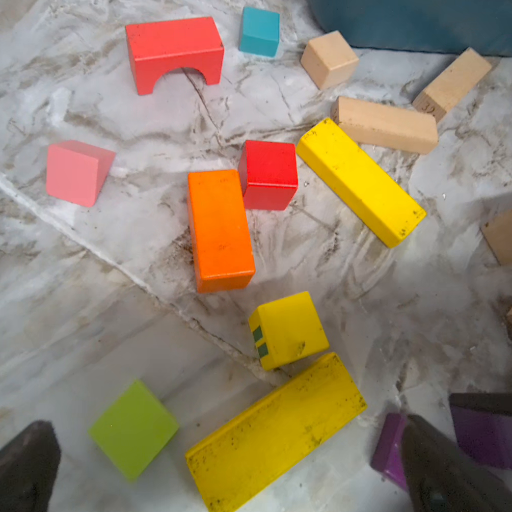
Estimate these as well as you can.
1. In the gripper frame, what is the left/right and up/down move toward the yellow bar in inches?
0.8 inches right, 2.4 inches down
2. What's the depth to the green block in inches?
approx. 6.1 inches
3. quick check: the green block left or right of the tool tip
left
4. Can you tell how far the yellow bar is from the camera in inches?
approx. 6.3 inches
